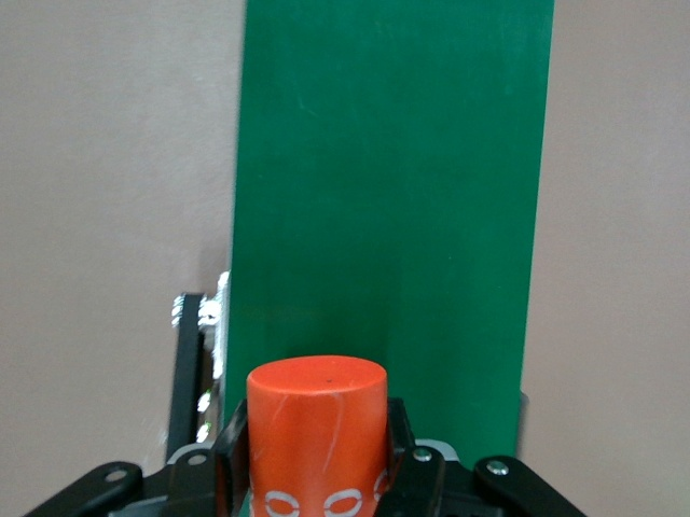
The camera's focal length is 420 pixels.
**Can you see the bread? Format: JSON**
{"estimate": false}

**How much distance separates the camera from point (x=461, y=173)? [centimeters] Format: JSON**
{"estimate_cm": 20.4}

**Give me the depth of point (x=11, y=345). [centimeters] Format: JSON**
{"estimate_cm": 23.2}

